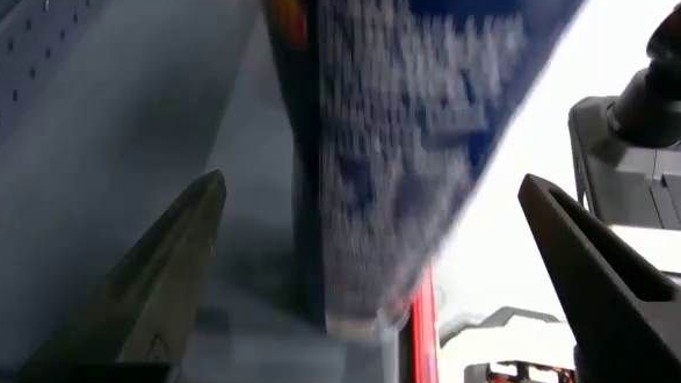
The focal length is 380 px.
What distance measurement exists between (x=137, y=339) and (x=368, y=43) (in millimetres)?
72

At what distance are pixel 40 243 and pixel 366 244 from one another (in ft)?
0.752

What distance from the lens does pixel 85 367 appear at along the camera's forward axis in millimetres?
63

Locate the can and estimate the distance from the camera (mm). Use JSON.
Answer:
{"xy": [405, 127], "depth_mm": 94}

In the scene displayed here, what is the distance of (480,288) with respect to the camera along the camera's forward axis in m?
1.109

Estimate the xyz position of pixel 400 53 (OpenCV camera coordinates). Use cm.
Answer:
(1.2, -2.8, 7.9)

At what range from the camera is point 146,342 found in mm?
74

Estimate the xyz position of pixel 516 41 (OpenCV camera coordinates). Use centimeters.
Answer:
(3.6, -3.0, 7.8)

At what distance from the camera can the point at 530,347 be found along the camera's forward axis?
0.896m

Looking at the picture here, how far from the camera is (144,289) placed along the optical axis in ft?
0.253

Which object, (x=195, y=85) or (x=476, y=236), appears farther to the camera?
(x=476, y=236)

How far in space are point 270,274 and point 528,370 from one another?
92.7cm

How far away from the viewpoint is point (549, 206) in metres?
0.108

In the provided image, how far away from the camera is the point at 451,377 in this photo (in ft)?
2.794

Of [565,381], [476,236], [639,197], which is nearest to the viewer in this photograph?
[639,197]

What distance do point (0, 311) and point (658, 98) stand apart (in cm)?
60.8

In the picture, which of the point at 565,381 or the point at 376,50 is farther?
the point at 565,381

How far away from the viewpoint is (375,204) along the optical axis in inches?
4.59
